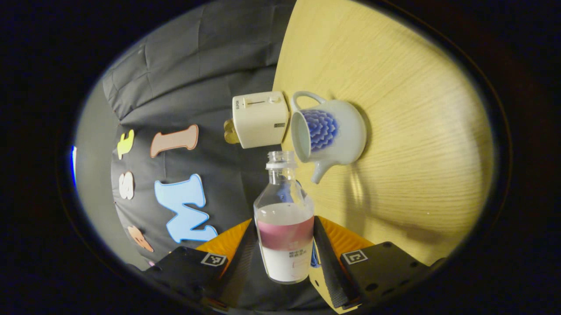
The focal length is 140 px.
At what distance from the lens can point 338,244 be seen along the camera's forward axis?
0.265 feet

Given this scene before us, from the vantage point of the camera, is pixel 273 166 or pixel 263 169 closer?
pixel 273 166

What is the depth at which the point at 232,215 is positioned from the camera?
51.3 cm

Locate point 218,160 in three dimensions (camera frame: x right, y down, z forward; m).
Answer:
(-0.273, 0.004, 0.560)

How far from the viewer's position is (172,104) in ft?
1.93

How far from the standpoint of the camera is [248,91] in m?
0.66

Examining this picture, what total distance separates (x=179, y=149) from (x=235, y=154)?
0.990 ft

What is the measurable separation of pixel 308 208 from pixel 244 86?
779mm

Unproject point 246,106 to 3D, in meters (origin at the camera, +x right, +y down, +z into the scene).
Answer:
(-0.098, -0.169, 0.355)

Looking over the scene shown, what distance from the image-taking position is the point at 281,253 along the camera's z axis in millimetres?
104

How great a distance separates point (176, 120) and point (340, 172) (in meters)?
0.82

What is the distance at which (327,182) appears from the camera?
0.25m

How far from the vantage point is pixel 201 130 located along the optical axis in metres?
0.59

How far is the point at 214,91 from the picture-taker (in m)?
0.63

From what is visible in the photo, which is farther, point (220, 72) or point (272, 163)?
point (220, 72)

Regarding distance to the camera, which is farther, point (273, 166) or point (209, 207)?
point (209, 207)

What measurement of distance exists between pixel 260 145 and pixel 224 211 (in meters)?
0.34

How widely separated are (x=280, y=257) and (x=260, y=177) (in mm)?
475

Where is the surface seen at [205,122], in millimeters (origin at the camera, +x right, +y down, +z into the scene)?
(-382, -211, 599)

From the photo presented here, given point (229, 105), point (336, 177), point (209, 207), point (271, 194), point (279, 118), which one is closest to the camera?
point (271, 194)

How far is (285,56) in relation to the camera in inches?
11.86

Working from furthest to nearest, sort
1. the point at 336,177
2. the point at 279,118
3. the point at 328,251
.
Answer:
the point at 279,118, the point at 336,177, the point at 328,251

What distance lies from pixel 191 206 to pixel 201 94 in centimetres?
66.9
